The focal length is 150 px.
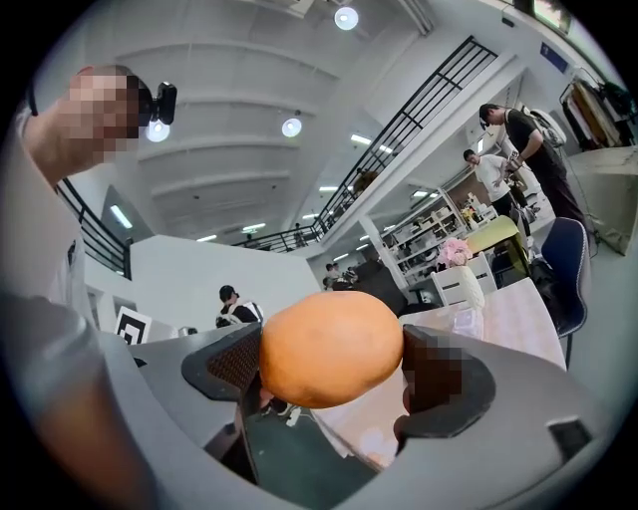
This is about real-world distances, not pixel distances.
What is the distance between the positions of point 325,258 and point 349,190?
2.632m

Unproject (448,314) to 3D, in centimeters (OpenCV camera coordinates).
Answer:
(53.2, 26.4, 50.9)

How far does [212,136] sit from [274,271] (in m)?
3.997

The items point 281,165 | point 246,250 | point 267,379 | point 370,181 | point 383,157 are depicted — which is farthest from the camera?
point 281,165

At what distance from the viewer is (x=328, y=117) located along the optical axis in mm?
3643

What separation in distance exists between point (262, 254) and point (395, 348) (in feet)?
10.628

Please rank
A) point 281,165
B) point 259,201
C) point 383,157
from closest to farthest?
point 383,157 < point 281,165 < point 259,201

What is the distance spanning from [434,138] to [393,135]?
1.119 m

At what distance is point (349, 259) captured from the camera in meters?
7.164

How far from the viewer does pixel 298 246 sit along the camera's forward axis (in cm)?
544.5

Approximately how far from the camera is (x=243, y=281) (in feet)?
8.420

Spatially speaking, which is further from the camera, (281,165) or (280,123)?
(281,165)

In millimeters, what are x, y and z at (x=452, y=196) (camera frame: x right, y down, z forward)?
(4936, -2166, 4554)

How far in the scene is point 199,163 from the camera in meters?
3.168

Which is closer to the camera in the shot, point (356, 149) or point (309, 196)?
point (356, 149)

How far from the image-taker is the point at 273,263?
3069 millimetres

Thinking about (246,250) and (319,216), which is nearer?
(246,250)

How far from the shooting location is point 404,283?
347.8 centimetres

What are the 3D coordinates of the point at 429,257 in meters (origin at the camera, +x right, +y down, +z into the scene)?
(2.286, 0.102, 2.881)

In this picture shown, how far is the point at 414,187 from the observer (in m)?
3.780

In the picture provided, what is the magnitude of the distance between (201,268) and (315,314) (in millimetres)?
3019

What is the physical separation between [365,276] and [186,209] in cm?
581.2

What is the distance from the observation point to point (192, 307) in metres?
1.838
